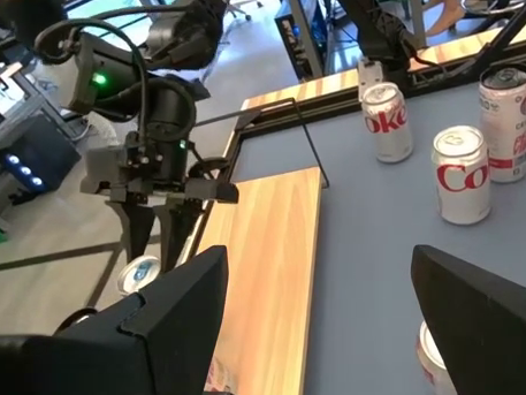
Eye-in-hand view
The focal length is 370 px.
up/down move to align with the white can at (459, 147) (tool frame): 3.9 centimetres down
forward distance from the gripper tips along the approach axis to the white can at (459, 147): 33.2 centimetres
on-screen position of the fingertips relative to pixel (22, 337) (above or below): above
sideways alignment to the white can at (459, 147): 19.3 centimetres right
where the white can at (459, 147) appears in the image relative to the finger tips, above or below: above
